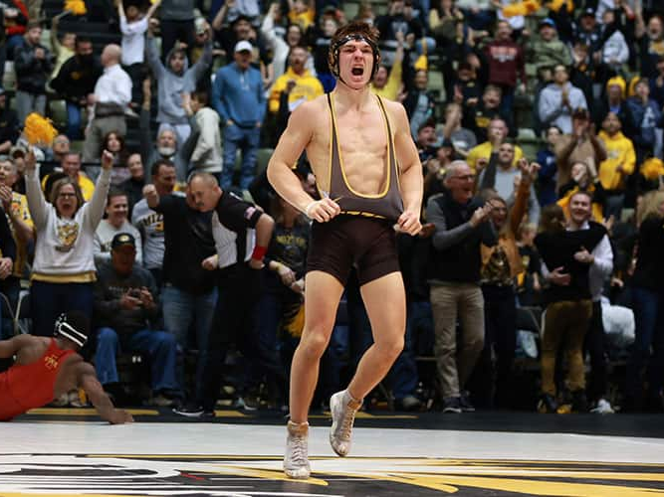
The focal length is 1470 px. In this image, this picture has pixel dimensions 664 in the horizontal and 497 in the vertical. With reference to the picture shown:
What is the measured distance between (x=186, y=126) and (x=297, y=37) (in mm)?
1955

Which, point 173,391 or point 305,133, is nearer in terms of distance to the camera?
point 305,133

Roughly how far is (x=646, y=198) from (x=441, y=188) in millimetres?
1961

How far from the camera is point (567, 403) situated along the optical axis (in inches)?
498

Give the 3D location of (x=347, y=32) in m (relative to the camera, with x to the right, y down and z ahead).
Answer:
(0.07, -0.98, 6.65)

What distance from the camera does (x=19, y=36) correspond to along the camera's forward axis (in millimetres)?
16849

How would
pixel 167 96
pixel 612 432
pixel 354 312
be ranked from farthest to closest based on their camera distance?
pixel 167 96 → pixel 354 312 → pixel 612 432

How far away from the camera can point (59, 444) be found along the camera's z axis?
305 inches

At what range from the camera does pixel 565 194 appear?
1480 centimetres

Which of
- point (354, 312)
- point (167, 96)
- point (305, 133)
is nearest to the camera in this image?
point (305, 133)

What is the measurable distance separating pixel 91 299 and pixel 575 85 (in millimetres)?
9358

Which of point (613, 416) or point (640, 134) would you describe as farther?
point (640, 134)

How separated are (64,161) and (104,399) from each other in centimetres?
428

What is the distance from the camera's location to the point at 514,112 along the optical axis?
1920 cm

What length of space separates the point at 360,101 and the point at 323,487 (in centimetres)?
189

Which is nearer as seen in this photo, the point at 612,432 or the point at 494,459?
the point at 494,459

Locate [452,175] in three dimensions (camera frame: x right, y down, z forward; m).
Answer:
(0.98, -0.60, 11.99)

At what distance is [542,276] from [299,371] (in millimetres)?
7181

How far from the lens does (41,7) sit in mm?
18348

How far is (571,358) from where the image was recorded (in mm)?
12536

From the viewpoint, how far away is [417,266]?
40.1ft

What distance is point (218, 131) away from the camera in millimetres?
15506

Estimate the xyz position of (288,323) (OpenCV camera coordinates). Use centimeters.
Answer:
(-36, 61, 1194)
